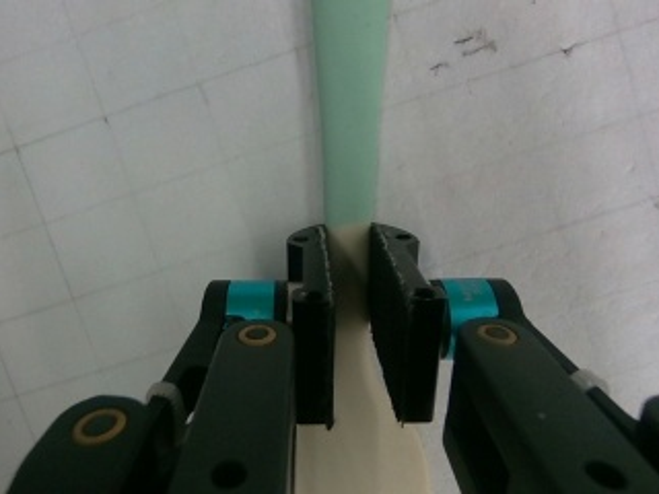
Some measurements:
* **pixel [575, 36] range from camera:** 4 inches
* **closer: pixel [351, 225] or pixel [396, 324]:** pixel [396, 324]
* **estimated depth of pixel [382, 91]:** 4 inches
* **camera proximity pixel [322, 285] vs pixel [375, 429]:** pixel [322, 285]
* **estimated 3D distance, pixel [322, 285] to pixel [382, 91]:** 2 inches
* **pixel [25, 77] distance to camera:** 4 inches
